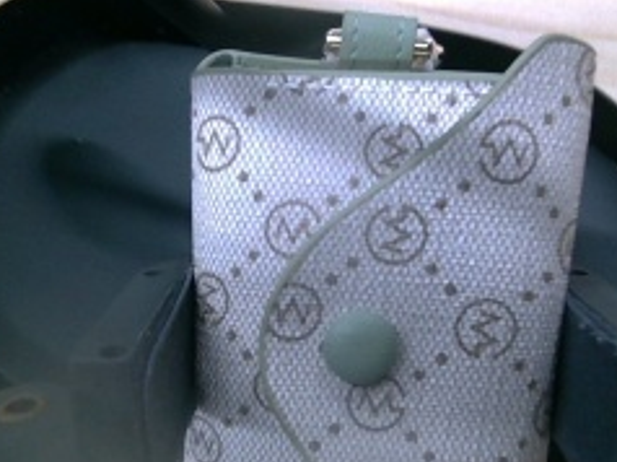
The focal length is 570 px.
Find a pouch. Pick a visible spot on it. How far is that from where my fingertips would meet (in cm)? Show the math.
Where the fingertips would meet: at (352, 294), depth ≈ 11.2 cm
Pouch: at (382, 341), depth ≈ 7.7 cm
Forward = object depth - fingertip depth = 7.7 - 11.2 = -3.5 cm
Right of the fingertips ≈ 0.1 cm
Down from the fingertips ≈ 0.4 cm
Distance = sqrt(forward^2 + right^2 + down^2) = sqrt((-3.5)^2 + 0.1^2 + 0.4^2) = 3.5 cm
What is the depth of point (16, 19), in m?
0.226
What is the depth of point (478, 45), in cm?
13.3
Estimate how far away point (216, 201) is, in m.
0.080
